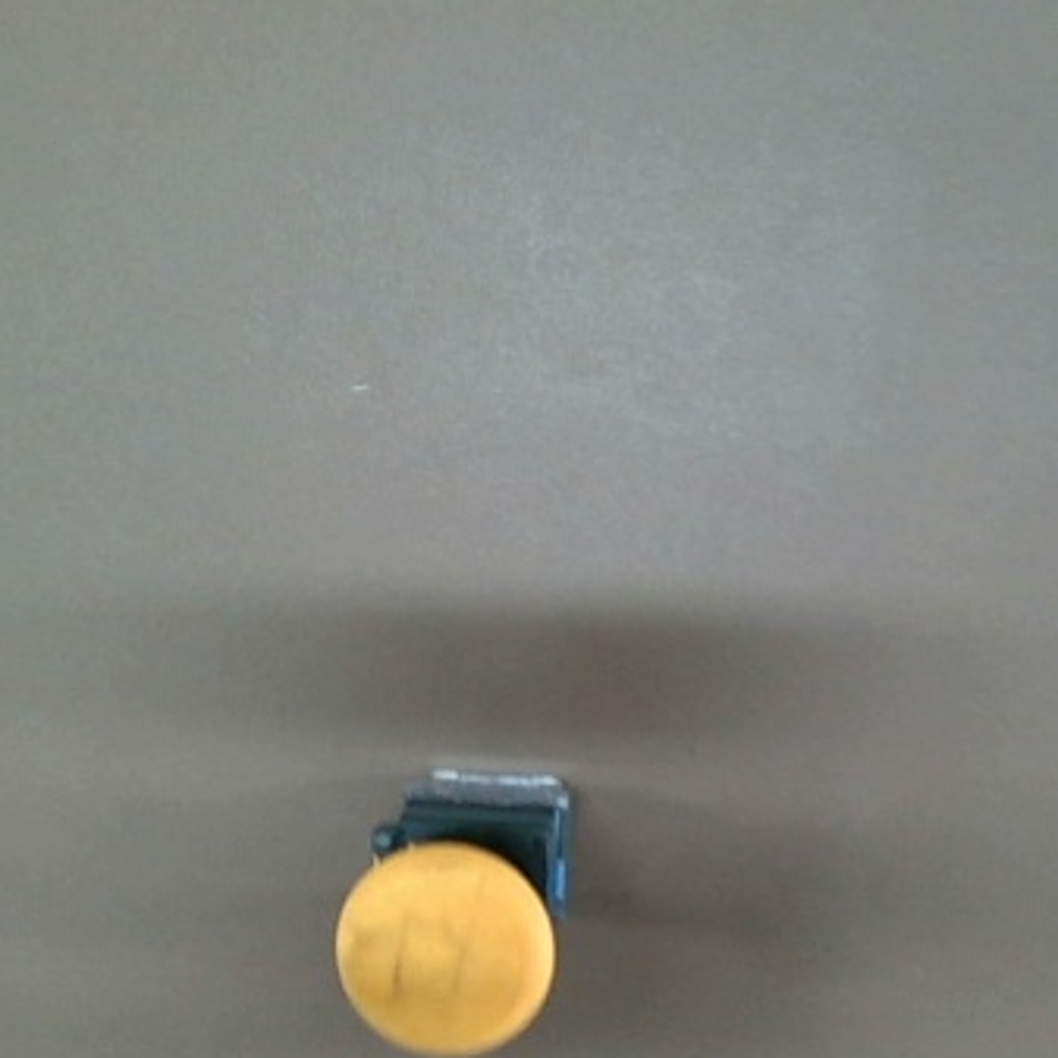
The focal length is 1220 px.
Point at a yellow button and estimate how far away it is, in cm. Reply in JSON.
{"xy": [444, 933], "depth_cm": 21.5}
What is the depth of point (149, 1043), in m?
0.301
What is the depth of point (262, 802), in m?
0.291
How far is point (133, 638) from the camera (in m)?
0.285
